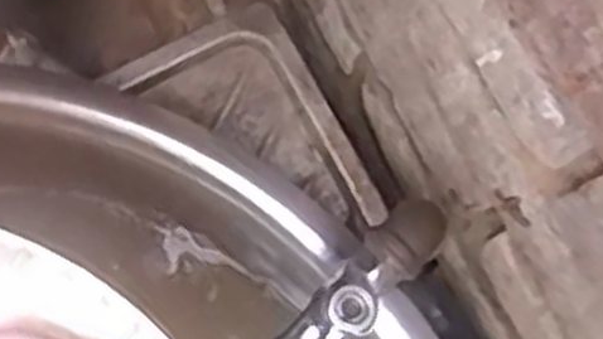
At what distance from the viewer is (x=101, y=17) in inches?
45.87

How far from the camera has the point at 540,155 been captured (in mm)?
480

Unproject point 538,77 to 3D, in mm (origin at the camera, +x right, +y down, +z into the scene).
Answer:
(103, -41, 447)

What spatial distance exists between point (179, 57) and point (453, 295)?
23.8 centimetres

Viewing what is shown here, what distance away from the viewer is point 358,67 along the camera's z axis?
2.171 feet

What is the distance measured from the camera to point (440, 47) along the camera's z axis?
1.723ft

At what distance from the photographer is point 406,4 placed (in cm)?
54.5

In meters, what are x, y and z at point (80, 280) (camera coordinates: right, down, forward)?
(-0.096, 0.048, 0.422)

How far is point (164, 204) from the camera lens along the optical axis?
0.604 meters

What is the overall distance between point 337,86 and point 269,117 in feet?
0.288

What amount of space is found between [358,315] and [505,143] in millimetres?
116

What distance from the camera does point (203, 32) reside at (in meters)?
0.647

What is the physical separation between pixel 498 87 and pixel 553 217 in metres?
0.066

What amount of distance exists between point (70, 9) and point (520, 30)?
0.833 m

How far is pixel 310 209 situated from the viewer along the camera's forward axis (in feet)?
1.966

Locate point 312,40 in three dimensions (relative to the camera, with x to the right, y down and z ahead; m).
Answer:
(0.007, -0.094, 0.725)

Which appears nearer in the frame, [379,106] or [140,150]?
[140,150]

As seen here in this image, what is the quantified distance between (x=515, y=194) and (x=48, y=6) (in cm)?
81.3

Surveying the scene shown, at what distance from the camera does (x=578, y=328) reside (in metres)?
0.517
